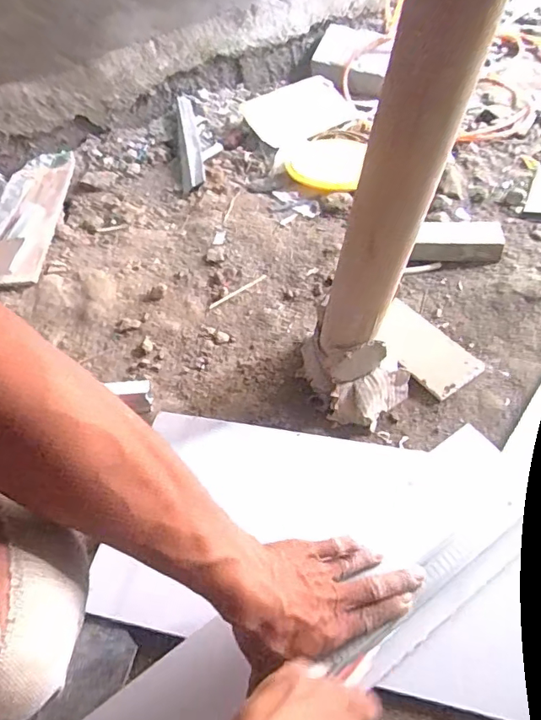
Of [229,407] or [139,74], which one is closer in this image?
[229,407]

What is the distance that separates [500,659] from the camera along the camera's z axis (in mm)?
430

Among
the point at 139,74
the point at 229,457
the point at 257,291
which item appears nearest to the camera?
the point at 229,457

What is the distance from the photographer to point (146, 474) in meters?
0.26

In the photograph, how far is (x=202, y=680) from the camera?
1.448 ft

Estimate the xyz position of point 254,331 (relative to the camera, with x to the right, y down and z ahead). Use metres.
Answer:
(-0.023, -0.042, 0.734)

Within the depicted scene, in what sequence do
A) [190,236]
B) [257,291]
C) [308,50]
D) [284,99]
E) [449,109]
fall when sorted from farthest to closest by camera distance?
[308,50] → [284,99] → [190,236] → [257,291] → [449,109]

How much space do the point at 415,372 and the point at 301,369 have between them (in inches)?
5.76

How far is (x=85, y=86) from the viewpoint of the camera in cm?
104.0

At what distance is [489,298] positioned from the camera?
720mm

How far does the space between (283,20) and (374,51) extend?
0.23 meters

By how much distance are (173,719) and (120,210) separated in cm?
81.6

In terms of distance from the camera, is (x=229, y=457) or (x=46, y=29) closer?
(x=229, y=457)

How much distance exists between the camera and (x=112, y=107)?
43.08 inches

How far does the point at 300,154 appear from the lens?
1.07 meters

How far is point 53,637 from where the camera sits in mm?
250

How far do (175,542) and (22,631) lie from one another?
0.254 ft

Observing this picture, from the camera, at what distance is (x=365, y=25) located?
1318 mm

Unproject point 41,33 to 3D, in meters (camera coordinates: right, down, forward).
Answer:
(-0.442, -0.634, 0.964)

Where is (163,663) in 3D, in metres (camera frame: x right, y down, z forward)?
(-0.092, 0.261, 0.455)

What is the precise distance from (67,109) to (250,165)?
0.41 m

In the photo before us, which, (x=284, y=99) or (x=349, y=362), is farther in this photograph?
(x=284, y=99)

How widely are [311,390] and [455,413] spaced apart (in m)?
0.17
